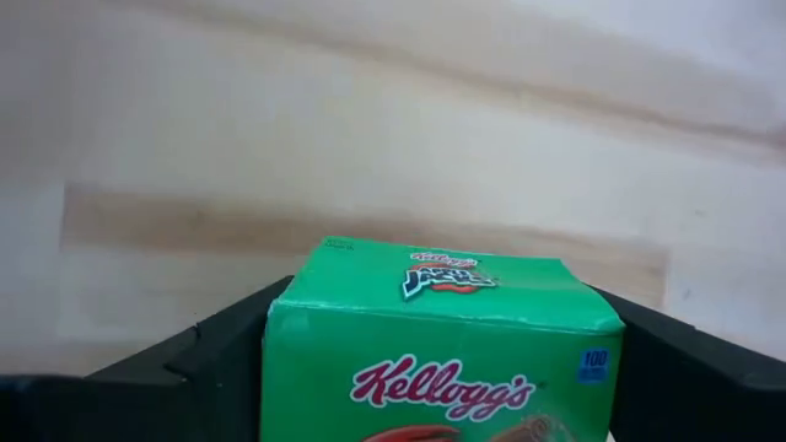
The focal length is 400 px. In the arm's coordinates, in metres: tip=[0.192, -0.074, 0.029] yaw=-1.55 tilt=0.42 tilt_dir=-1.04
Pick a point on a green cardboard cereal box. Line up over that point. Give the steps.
Green cardboard cereal box: at (435, 344)
Going straight down, the gripper lands at: (433, 293)
Gap right in the image: about -0.016 m
Gap up in the image: about 0.001 m
Image right, in the arm's axes = (cos(yaw), sin(yaw)) = (cos(-1.55), sin(-1.55)) = (0.021, -1.000)
Image up, in the arm's axes = (-sin(yaw), cos(yaw)) = (1.000, 0.021)
Move = gap right * image right + gap up * image up = -0.016 * (0.021, -1.000) + 0.001 * (1.000, 0.021) = (0.001, 0.016) m
Goal = tip + move = (0.192, -0.074) + (0.001, 0.016) = (0.193, -0.058) m
Distance to move = sqrt(0.001^2 + 0.016^2) = 0.016 m
Lined up before moving (within 0.02 m)? 0.016 < 0.02, so yes
